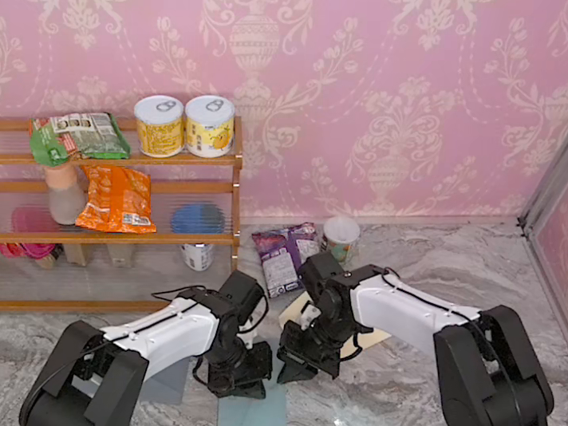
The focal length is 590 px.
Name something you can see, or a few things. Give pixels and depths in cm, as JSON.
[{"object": "pink item on shelf", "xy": [24, 220], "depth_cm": 105.0}, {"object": "green snack bag", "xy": [57, 141], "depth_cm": 88.3}, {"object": "orange snack bag", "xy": [119, 199], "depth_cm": 100.2}, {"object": "beige bottle on shelf", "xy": [65, 183], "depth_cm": 95.5}, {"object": "blue lid cup", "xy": [197, 216], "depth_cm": 108.5}, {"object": "wooden three-tier shelf", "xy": [75, 183], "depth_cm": 96.1}]
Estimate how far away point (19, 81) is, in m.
1.01
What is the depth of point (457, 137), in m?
1.10
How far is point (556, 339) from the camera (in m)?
1.05
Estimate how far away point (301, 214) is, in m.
1.25
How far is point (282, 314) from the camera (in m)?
1.06
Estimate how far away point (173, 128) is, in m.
0.88
